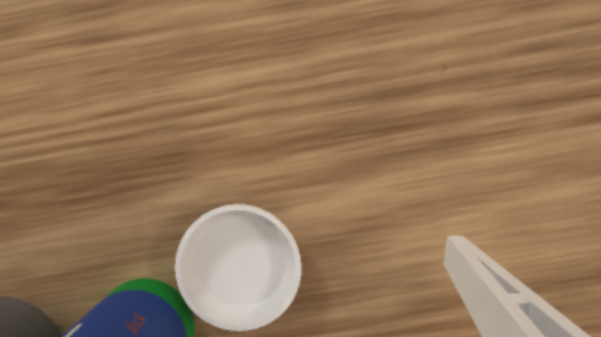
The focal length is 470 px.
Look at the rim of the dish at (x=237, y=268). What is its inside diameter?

About 4.8 centimeters

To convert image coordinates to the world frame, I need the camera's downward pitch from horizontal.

About 85°

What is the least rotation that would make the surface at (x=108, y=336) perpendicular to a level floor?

About 0°

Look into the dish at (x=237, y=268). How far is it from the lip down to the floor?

About 1.0 centimeters

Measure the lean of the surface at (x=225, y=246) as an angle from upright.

About 90°

